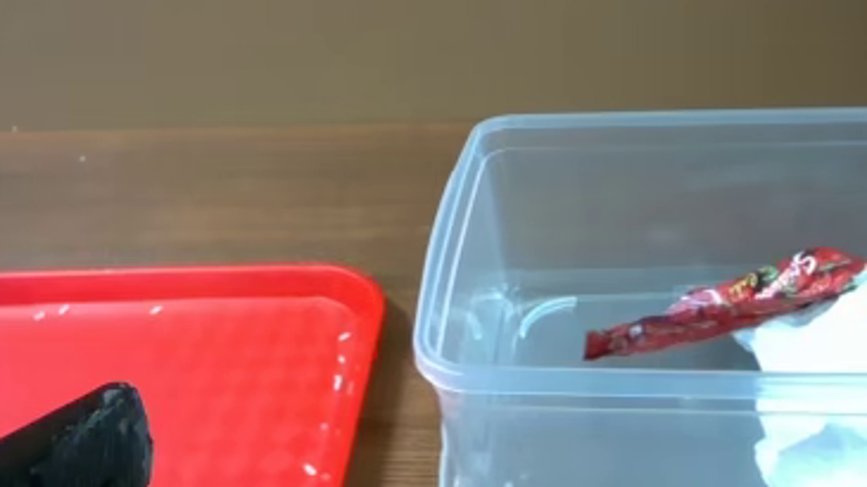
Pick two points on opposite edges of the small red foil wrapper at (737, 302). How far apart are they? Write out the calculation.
Physical size ≈ 13.7 cm
Edge pixels: (584, 355), (863, 259)
Size in pixels = √((863 - 584)² + (355 - 259)²) = 295 px
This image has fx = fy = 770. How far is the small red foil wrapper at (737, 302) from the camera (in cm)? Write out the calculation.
Depth = focal length × physical size / size in pixels = 770 × 13.7 / 295 = 35.8 cm
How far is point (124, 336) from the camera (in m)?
0.397
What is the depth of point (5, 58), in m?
0.640
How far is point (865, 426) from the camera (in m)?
0.220
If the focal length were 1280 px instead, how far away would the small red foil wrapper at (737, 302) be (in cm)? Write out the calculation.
Depth = focal length × physical size / size in pixels = 1280 × 13.7 / 295 = 59.4 cm
